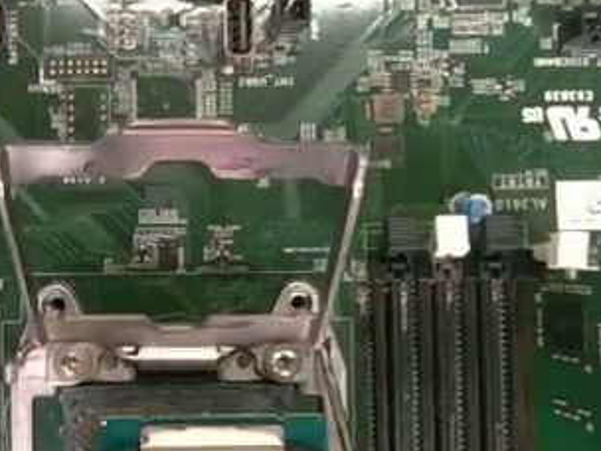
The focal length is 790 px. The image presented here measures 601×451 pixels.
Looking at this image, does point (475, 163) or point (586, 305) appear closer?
point (586, 305)

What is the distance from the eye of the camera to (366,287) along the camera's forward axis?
0.184 m

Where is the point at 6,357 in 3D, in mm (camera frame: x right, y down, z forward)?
(-66, 30, 171)

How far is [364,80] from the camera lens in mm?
187

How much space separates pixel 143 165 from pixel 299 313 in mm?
49

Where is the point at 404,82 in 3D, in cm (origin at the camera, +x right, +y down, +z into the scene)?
(2.4, -3.3, 18.8)

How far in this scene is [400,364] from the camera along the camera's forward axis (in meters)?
0.183

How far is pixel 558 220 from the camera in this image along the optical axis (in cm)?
19.2

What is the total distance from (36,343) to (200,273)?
40mm

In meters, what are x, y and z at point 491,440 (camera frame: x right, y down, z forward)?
(0.041, 0.047, 0.184)

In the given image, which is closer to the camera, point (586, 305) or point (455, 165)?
point (586, 305)

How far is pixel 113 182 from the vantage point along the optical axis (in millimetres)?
176

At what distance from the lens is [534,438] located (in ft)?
0.597

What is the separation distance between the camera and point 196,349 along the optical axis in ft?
0.569

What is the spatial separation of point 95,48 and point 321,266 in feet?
0.238

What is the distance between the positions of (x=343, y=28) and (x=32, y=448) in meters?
0.119

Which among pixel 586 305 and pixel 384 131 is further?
pixel 384 131

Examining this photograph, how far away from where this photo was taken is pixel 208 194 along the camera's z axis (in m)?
0.180

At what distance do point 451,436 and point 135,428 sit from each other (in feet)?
0.236

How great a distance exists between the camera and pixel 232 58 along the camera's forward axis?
171 millimetres

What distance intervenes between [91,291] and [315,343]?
5.2cm
